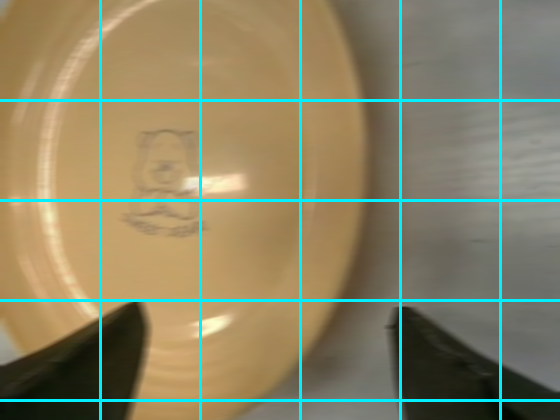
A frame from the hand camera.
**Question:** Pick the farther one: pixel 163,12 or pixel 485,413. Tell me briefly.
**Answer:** Pixel 163,12.

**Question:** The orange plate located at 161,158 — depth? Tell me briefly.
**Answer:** Close to 22.1 cm.

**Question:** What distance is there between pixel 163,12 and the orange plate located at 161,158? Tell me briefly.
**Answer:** Straight line: 5.7 cm.

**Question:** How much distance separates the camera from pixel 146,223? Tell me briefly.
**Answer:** 22.4 cm, roughly.

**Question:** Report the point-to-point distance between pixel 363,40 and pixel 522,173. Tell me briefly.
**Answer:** Approximately 6.8 cm.

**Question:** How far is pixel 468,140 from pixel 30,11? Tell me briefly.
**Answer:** Roughly 19.6 cm in a straight line.

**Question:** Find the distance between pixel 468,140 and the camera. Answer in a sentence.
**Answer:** Pixel 468,140 sits about 16.4 cm away.

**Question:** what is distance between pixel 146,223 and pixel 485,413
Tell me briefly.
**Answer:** About 17.2 cm, straight-line.

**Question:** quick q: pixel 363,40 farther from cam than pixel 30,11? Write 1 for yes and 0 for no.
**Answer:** 0

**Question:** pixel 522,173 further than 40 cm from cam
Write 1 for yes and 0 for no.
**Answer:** 0

